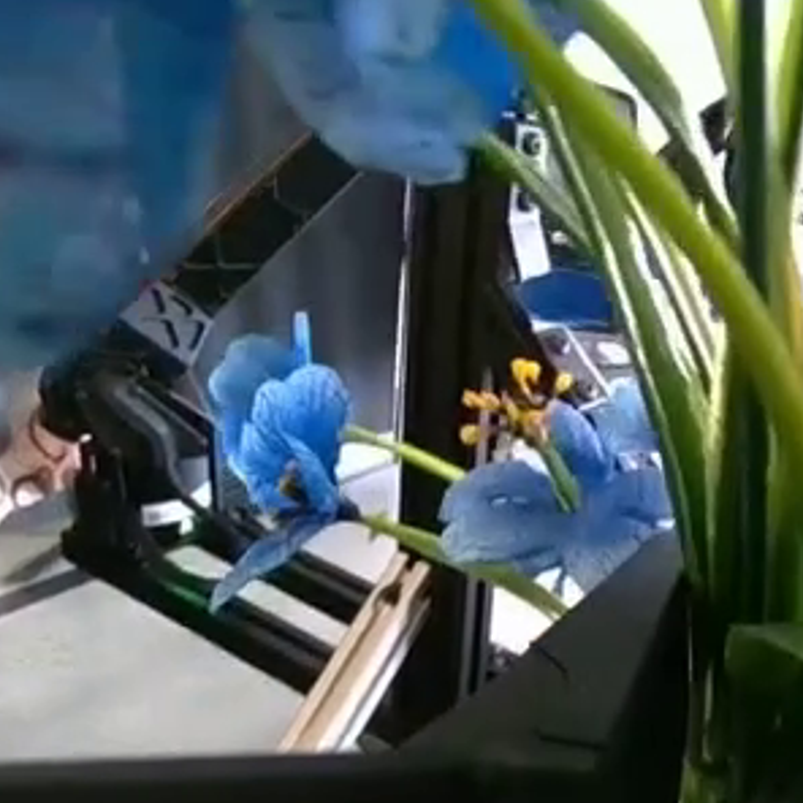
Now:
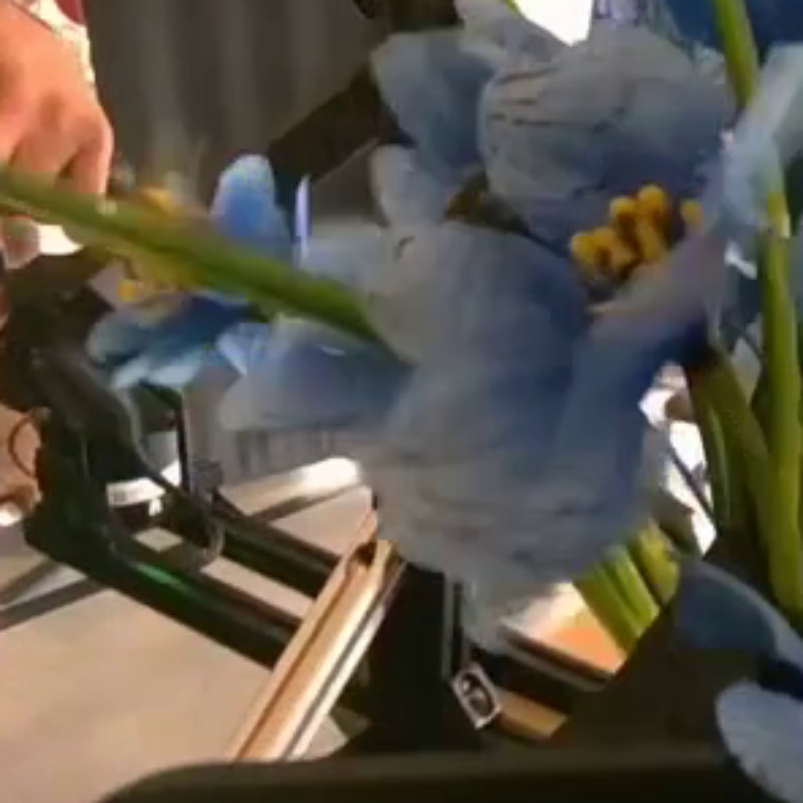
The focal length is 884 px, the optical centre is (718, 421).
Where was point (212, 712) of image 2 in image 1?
[224, 705]
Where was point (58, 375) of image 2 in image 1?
[99, 405]
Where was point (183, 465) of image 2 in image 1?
[212, 486]
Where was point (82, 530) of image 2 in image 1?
[118, 549]
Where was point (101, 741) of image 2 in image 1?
[117, 722]
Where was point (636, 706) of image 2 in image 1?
on the gripper
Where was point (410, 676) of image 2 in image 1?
[431, 706]
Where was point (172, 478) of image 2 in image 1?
[202, 500]
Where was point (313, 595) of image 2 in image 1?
[336, 616]
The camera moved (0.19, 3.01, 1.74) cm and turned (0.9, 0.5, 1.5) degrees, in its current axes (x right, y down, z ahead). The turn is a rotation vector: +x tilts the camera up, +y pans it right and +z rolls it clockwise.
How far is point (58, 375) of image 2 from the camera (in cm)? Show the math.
Match in image 1: (99, 405)
Lens distortion: too large to triangulate
Depth by eye ≈ 43.2 cm
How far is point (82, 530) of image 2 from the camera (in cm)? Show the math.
Match in image 1: (118, 549)
Lens distortion: too large to triangulate
Depth by eye ≈ 47.8 cm
